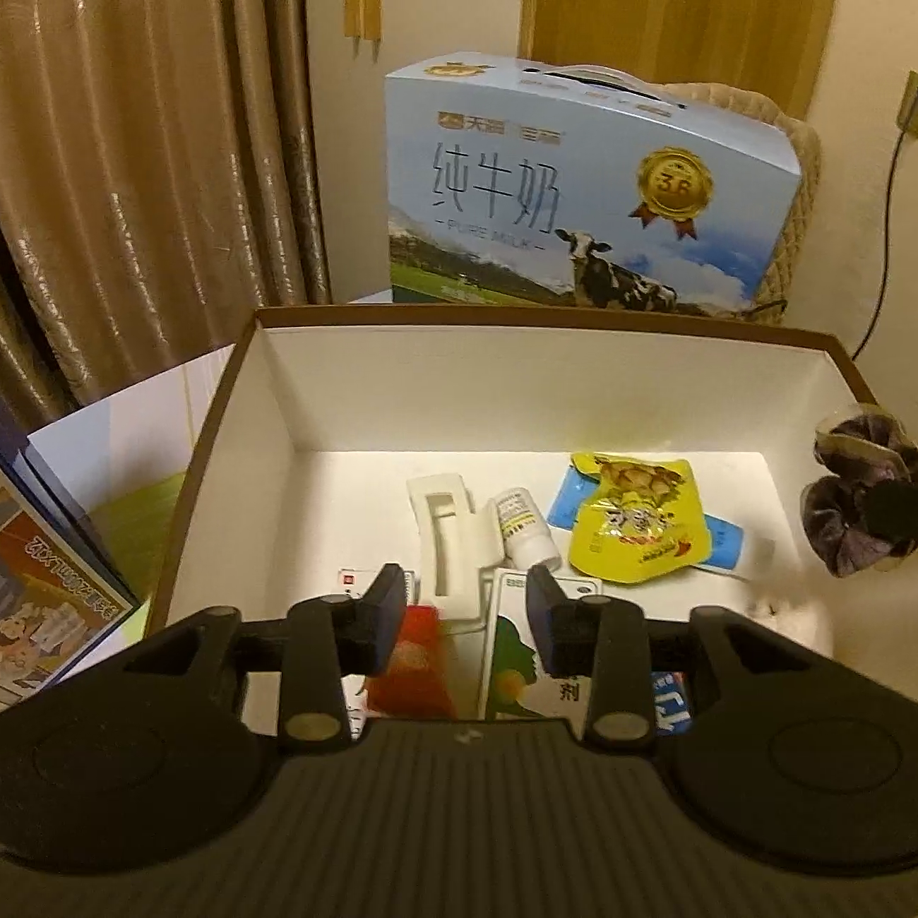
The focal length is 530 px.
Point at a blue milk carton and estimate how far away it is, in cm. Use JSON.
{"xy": [587, 183], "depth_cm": 29.1}
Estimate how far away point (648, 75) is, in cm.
39.3
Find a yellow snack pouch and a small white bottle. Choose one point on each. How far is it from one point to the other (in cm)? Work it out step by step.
Yellow snack pouch: at (637, 522), depth ≈ 28.5 cm
Small white bottle: at (524, 529), depth ≈ 28.1 cm
Offset in the image plane ≈ 6.5 cm
Depth offset = 28.5 − 28.1 = 0.4 cm
Straight-line distance = √(offset in the image plane² + depth offset²) = √(6.5² + 0.4²) = 6.5 cm
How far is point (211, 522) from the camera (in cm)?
19.8
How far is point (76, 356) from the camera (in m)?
0.965
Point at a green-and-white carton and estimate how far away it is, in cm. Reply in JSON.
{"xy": [517, 650], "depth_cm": 23.3}
